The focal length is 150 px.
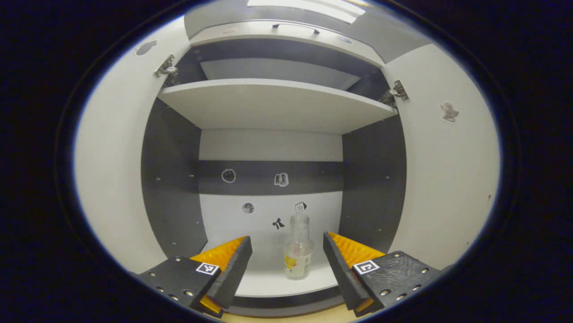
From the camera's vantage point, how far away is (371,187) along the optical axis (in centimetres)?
37.2

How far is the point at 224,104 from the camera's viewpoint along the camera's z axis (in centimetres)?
26.4

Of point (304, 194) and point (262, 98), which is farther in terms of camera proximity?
point (304, 194)

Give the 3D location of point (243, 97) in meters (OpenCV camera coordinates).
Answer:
(-0.082, -0.148, 0.241)

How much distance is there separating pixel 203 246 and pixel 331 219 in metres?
0.505

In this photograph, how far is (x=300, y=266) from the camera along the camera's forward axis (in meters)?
0.248

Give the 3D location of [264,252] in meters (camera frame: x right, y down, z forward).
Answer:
(-0.073, 0.345, 0.407)

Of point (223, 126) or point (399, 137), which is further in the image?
point (223, 126)

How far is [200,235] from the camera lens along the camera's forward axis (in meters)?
0.366

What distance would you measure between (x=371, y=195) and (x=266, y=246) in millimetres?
415

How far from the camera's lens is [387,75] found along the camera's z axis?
237 millimetres

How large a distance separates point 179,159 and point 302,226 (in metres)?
0.348

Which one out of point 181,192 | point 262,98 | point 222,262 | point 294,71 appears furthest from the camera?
point 294,71

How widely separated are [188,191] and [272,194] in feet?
0.898

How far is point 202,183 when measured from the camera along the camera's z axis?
42.3cm

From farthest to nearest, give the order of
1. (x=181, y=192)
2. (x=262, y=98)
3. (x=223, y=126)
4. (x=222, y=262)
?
(x=223, y=126) > (x=181, y=192) > (x=262, y=98) > (x=222, y=262)

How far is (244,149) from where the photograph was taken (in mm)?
459

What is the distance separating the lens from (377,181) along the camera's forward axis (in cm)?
34.8

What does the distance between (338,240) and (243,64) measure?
1.591 feet

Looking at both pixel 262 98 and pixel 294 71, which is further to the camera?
pixel 294 71

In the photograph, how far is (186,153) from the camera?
33.1 centimetres

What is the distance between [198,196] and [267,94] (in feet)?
1.351

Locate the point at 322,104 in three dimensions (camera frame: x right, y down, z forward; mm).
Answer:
(79, -146, 278)
